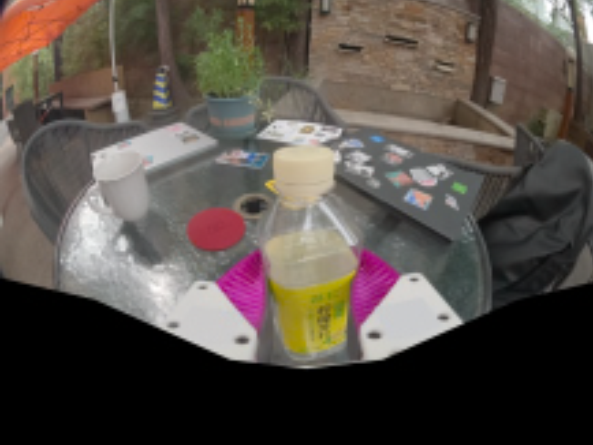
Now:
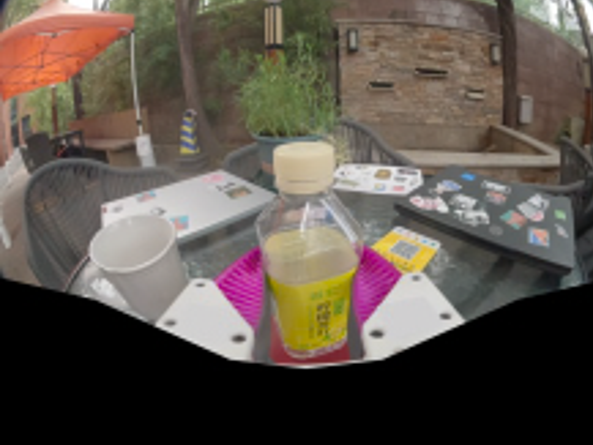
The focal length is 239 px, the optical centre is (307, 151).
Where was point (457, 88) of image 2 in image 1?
[427, 59]
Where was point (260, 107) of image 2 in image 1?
[208, 74]
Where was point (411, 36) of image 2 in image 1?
[385, 5]
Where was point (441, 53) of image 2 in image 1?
[414, 23]
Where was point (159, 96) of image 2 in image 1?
[135, 53]
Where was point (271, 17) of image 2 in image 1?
out of view
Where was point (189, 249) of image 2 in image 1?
[152, 178]
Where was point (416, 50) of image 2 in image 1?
[389, 18]
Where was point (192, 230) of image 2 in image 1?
[155, 164]
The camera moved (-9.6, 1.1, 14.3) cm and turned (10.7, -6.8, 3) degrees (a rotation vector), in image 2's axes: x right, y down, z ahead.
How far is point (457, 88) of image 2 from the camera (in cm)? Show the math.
Match in image 1: (427, 59)
Lens distortion: too large to triangulate
Depth ≈ 281.0 cm
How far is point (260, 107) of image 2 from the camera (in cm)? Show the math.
Match in image 1: (208, 74)
Lens distortion: too large to triangulate
Depth ≈ 44.3 cm
